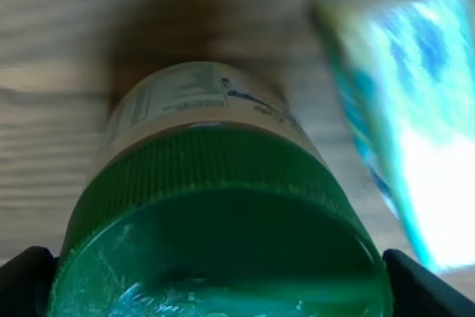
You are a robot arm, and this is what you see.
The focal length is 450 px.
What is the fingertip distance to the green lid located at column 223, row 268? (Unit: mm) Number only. 22
